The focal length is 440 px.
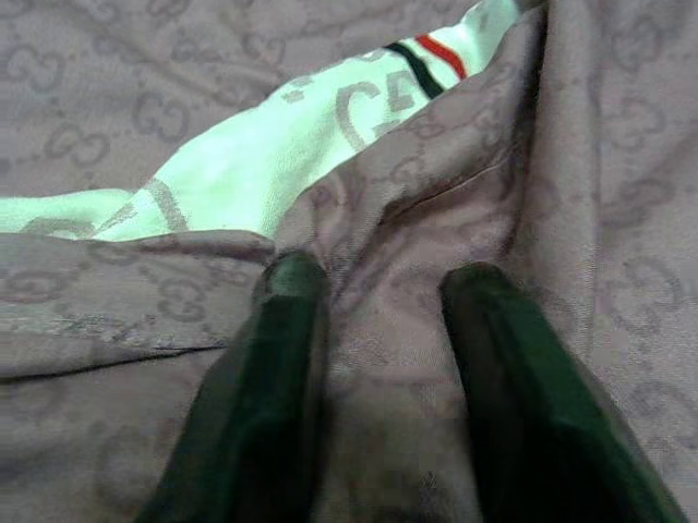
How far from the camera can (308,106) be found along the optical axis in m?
0.12

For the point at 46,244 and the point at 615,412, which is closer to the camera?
the point at 615,412

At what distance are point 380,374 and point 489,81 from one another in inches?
3.22

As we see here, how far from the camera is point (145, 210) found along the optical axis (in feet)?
0.36

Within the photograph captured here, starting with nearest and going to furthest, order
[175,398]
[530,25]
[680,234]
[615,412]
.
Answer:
[615,412], [175,398], [680,234], [530,25]

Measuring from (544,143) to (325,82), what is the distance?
0.06m

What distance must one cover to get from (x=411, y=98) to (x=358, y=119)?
16 mm

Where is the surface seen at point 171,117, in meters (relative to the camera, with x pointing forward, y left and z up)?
(0.119, 0.047, 0.038)

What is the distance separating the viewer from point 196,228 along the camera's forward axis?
4.36 inches

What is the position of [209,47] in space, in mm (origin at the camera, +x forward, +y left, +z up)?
(128, 40, 61)

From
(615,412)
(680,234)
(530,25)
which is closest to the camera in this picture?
(615,412)

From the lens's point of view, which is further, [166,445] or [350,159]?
[350,159]

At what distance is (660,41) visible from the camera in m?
0.12

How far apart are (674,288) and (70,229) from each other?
0.14 metres

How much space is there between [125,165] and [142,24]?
4.6cm

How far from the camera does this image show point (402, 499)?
7.2cm

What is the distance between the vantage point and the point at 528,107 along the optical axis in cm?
11.9

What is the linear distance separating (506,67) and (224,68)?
0.08 metres

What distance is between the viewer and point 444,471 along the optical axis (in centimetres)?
7.4

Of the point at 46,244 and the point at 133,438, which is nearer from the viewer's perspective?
the point at 133,438

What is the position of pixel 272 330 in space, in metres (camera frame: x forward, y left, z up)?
(0.067, 0.011, -0.011)

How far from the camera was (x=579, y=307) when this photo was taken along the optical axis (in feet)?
0.28

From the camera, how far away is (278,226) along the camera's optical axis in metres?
0.11
